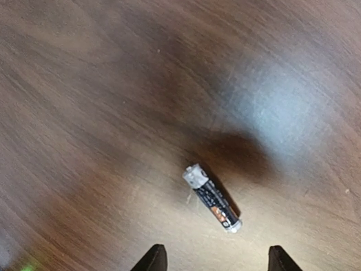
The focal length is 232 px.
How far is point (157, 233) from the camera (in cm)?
12.9
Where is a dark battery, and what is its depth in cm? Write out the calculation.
Position in the image: (212, 199)
Edge pixels: (204, 205), (220, 192)
Span in pixels = √((220 − 204)² + (205 − 192)²) = 21 px
Actual span ≈ 1.0 cm
Distance = focal length × actual span ÷ span in pixels = 232 × 1.0 ÷ 21 = 11.0 cm
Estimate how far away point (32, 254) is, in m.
0.139
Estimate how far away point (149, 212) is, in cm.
12.6
